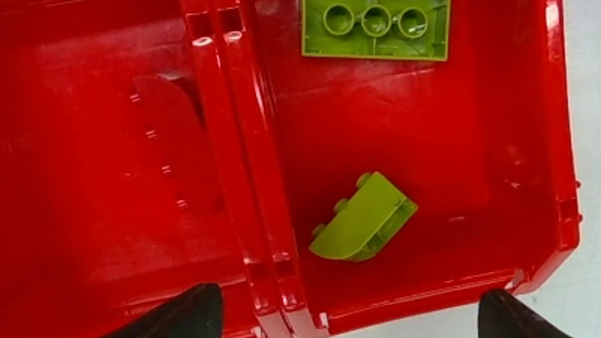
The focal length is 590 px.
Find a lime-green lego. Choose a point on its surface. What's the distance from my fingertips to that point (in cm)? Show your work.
Where the fingertips would meet: at (345, 298), depth: about 14.9 cm
Lime-green lego: at (354, 20), depth: about 24.5 cm
Forward = object depth - fingertip depth = 24.5 - 14.9 = 9.6 cm
Right of the fingertips: about 0.0 cm
Down from the fingertips: about -10.6 cm
Straight-line distance = sqrt(forward^2 + right^2 + down^2) = sqrt(9.6^2 + 0.0^2 + (-10.6)^2) = 14.3 cm
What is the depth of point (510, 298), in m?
0.132
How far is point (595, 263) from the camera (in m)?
0.322
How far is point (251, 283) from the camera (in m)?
0.217
